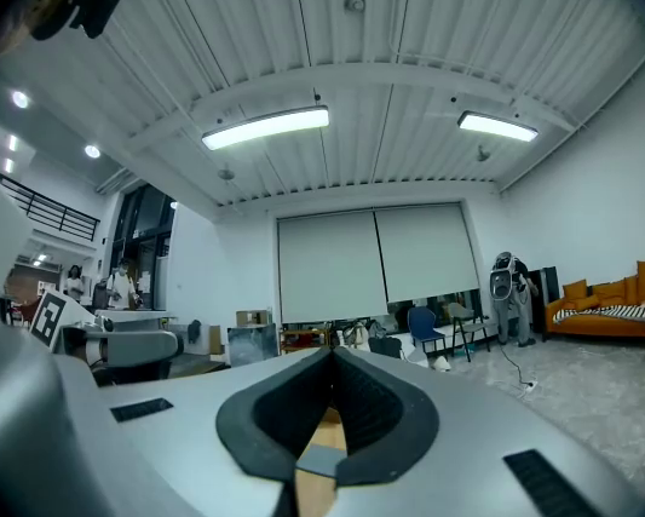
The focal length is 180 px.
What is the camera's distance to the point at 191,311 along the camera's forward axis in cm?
293.5

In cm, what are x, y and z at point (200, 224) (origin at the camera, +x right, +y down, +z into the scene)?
(-248.3, -68.3, 330.4)

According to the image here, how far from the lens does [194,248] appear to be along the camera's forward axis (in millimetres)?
3208

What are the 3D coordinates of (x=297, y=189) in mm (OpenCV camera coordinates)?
(-440, -1177, 2988)

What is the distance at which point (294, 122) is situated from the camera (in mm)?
1357

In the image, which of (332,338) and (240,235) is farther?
(240,235)

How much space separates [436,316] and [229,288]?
11.668 ft

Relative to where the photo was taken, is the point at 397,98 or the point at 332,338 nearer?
the point at 397,98

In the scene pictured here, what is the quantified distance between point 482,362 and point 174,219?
6.03 metres

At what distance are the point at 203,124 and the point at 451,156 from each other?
328.5 cm

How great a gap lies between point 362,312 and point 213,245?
2937mm

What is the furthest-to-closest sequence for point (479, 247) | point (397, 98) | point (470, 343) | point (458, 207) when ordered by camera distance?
point (458, 207), point (479, 247), point (470, 343), point (397, 98)

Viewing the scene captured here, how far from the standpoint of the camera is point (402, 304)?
2768mm

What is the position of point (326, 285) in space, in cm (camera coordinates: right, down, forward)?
(5.8, 43.8, 296.1)

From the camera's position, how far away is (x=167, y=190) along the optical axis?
209.4 cm

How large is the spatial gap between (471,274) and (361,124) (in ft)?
9.85

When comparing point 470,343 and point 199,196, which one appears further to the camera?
point 199,196

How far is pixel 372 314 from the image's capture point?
278.1 cm

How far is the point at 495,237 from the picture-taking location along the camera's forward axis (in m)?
2.50

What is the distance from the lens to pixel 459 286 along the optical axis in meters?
2.67

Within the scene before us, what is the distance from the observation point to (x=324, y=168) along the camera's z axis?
2.51 metres

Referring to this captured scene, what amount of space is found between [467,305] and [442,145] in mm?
2675

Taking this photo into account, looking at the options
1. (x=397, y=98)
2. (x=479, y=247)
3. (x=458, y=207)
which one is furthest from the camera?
(x=458, y=207)
